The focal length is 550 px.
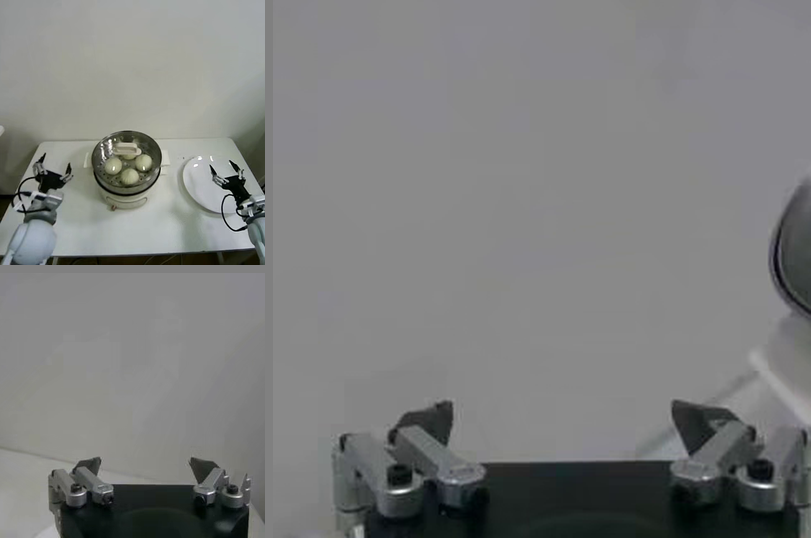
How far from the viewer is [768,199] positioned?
0.566 meters

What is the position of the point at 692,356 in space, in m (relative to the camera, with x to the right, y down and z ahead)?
(0.170, 0.099, 0.614)

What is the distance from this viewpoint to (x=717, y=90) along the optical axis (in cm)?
53.4

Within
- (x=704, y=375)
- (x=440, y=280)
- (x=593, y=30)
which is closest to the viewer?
(x=593, y=30)

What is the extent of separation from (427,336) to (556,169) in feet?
0.737

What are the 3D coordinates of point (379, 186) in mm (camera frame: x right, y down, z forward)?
(-162, -82, 542)

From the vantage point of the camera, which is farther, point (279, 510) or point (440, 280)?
point (279, 510)

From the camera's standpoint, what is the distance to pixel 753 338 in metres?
0.612

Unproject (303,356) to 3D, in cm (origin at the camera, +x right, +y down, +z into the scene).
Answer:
(-26.0, 9.5, 58.5)

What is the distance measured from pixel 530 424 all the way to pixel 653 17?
0.445m

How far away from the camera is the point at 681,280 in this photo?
23.12 inches

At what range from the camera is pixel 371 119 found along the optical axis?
0.525 m

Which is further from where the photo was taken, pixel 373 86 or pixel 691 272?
pixel 691 272

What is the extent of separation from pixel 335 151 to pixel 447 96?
12.3cm

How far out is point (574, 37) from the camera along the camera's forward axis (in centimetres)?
51.5

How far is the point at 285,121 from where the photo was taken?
521 millimetres

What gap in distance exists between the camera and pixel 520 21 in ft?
1.669

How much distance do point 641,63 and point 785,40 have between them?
0.457 feet

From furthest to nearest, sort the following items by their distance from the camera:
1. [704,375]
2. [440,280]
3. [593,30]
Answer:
[704,375] > [440,280] > [593,30]

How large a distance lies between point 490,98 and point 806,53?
30.7 centimetres

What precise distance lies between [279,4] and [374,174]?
6.81 inches

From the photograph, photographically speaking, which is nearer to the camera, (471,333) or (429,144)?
(429,144)

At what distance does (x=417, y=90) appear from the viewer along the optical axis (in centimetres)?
52.0
